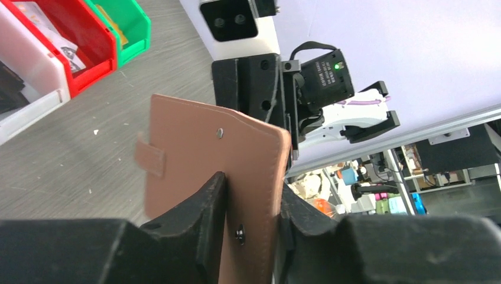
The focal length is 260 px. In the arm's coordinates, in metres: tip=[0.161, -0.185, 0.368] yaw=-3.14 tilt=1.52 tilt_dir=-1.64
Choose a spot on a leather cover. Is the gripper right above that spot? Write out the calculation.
Leather cover: at (188, 151)
Going straight down, the gripper lands at: (25, 252)
Error right in the picture ≈ -0.022 m (measured in the arm's xy plane; from this camera angle, the point appears right of the landing spot)
Error up in the picture ≈ 0.015 m
Picture right, in the arm's axes = (cos(yaw), sin(yaw)) = (cos(-3.14), sin(-3.14)) = (-1.000, -0.002)
Picture up, in the arm's axes = (-sin(yaw), cos(yaw)) = (0.002, -1.000)
Move = error right × picture right + error up × picture up = -0.022 × (-1.000, -0.002) + 0.015 × (0.002, -1.000) = (0.022, -0.015) m
New position = tip + move = (0.161, -0.185) + (0.022, -0.015) = (0.183, -0.200) m
Length of the move = √(0.022² + (-0.015)²) = 0.027 m
Lined up (within 0.02 m)? 0.027 ≥ 0.02, so no
